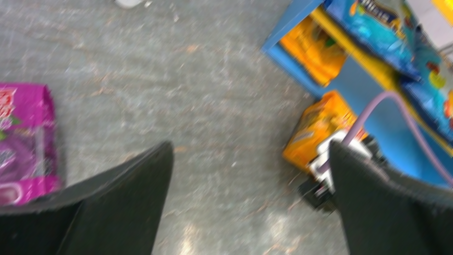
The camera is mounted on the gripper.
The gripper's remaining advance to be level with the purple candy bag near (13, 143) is 5.6 cm.
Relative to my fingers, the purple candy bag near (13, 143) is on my left.
